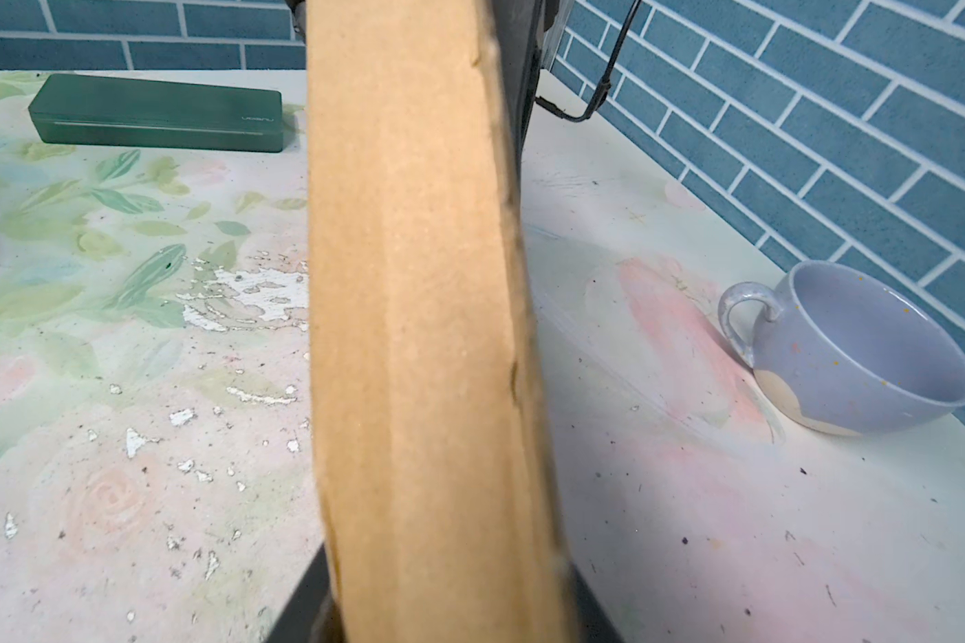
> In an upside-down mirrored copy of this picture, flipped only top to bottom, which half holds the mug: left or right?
right
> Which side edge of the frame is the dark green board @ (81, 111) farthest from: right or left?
right
